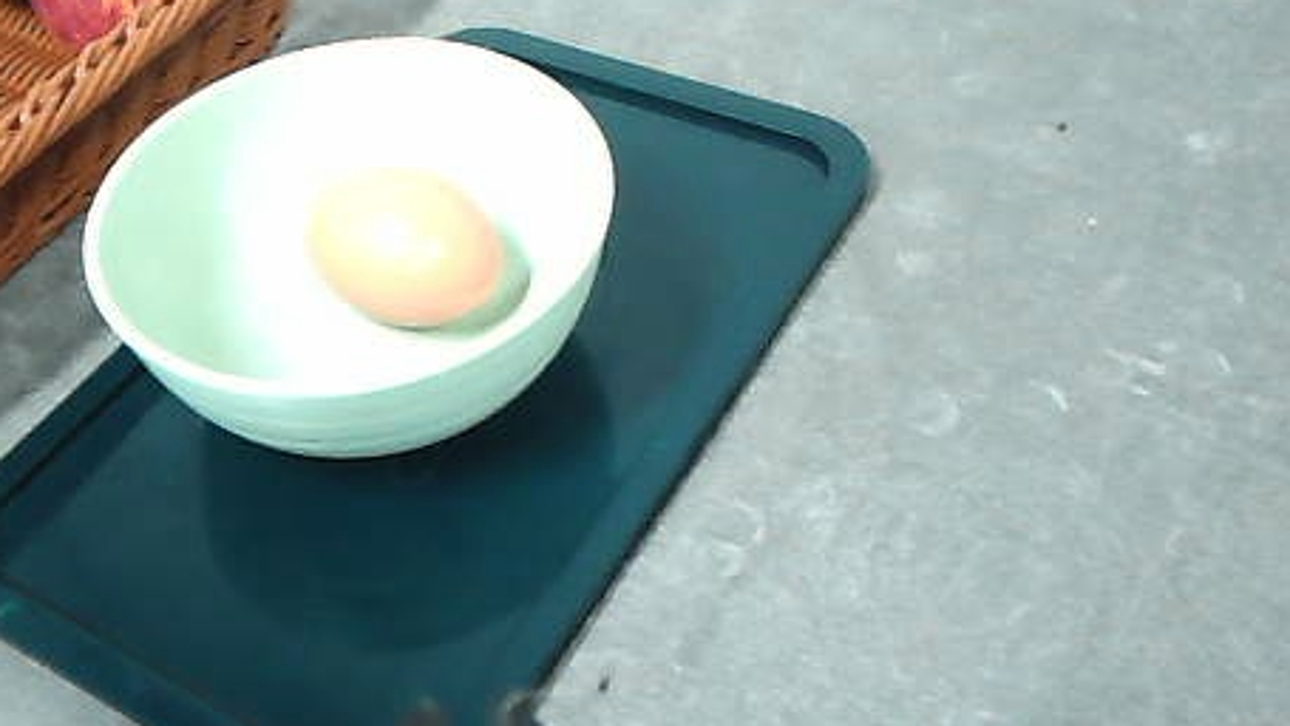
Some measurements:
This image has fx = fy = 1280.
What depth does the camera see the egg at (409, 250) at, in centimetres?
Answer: approximately 34.3 centimetres
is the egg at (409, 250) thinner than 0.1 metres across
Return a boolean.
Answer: true
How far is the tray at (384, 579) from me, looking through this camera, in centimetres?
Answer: approximately 32.1 centimetres
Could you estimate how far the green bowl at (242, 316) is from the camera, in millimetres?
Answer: approximately 361 millimetres
